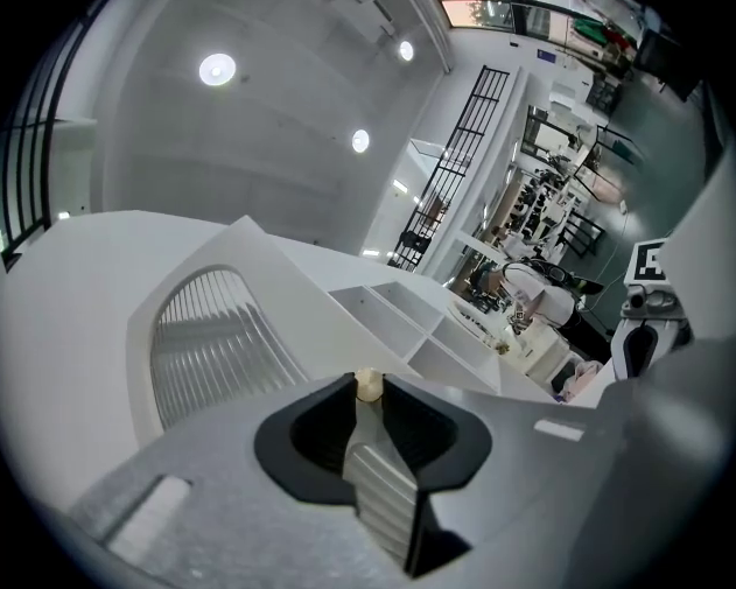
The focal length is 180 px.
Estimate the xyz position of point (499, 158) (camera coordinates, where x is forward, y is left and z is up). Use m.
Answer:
(3.260, -3.485, 3.602)

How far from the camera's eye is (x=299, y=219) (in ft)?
15.150

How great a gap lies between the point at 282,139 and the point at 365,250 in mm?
4097

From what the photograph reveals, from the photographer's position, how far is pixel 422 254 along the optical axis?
15.680ft

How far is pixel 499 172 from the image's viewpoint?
12.523 feet

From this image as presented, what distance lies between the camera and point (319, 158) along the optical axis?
3.758 meters

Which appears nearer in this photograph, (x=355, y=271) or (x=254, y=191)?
(x=355, y=271)

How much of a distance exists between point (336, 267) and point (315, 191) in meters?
4.034

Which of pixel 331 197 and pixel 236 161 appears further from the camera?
pixel 331 197

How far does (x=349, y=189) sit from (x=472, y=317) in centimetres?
497.0

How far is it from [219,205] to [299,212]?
206.8cm

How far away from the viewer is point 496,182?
4075mm

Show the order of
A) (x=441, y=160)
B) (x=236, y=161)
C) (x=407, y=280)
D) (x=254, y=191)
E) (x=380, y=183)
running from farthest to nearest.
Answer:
(x=380, y=183)
(x=441, y=160)
(x=254, y=191)
(x=236, y=161)
(x=407, y=280)

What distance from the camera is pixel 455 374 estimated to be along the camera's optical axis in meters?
0.543

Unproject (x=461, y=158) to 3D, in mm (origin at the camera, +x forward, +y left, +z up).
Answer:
(3638, -2484, 3636)

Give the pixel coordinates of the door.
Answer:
(218, 344)

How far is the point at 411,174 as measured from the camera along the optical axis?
494.2 centimetres

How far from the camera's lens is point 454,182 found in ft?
12.735

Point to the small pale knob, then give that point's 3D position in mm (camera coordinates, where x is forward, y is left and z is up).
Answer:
[369, 385], at (103, -1, -57)
